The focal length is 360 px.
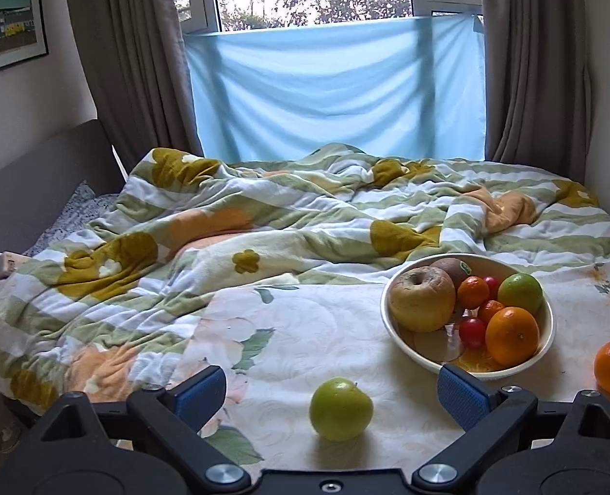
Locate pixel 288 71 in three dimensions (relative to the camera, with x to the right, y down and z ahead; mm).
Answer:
(-80, -763, 1436)

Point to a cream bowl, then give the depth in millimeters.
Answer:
[547, 337], 295 millimeters

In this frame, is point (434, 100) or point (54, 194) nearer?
point (54, 194)

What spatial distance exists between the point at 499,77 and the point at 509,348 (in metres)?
1.293

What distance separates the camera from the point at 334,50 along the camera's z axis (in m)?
1.357

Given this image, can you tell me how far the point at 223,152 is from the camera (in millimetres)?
1667

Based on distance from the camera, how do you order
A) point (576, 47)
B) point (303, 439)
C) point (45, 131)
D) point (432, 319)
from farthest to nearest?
point (45, 131), point (576, 47), point (432, 319), point (303, 439)

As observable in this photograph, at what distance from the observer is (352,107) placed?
1477 millimetres

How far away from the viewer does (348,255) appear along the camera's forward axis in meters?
0.826

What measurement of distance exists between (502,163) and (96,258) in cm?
141.9

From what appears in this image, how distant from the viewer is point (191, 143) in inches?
58.82

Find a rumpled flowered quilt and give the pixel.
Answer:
(283, 221)

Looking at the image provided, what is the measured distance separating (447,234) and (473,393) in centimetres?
71.0

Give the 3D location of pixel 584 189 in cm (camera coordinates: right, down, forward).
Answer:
(96.3, -23.7, 98.0)

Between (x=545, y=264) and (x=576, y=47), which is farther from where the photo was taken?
(x=576, y=47)

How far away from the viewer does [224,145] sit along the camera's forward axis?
65.01 inches

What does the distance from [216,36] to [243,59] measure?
0.570ft

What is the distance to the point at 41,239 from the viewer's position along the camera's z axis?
101.4 centimetres

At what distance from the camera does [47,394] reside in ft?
2.104
